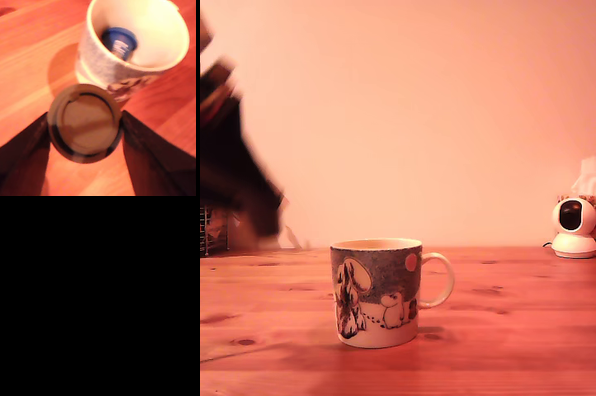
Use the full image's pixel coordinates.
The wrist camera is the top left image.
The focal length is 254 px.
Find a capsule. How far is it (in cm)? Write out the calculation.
Pixel: (84, 121)
Edges: (83, 84), (86, 163)
Apparent size = √((86 − 83)² + (163 − 84)²) = 79 px
Real size ≈ 3.5 cm
Distance = focal length × real size / apparent size = 254 × 3.5 / 79 = 11.3 cm
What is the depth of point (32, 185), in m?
0.095
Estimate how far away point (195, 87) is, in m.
0.283
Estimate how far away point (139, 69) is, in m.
0.181
